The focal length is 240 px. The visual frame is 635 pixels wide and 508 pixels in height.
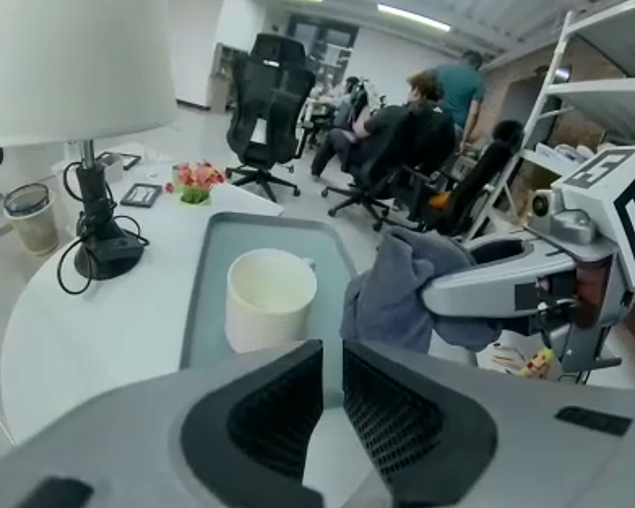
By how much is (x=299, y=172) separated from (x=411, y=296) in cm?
244.1

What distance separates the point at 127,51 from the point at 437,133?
66.16 inches

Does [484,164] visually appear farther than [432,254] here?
Yes

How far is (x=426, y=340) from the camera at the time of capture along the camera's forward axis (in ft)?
0.55

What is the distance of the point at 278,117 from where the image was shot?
4.507 feet

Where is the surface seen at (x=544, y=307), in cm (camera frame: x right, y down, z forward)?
(14.2, 3.8, 12.0)

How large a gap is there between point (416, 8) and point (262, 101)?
3.59m

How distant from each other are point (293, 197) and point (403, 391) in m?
2.00

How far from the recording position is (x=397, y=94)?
378.6 centimetres

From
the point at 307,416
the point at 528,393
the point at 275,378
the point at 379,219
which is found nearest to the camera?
the point at 528,393

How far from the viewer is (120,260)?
0.903 ft

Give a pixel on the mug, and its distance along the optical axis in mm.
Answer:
[268,297], 253 mm

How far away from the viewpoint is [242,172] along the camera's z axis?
6.078ft

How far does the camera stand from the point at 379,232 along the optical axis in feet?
6.33

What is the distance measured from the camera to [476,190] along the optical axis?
130.1 centimetres

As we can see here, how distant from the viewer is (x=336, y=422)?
0.22 m

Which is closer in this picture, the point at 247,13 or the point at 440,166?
the point at 440,166

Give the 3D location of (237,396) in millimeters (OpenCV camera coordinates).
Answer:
(-23, 42, 66)
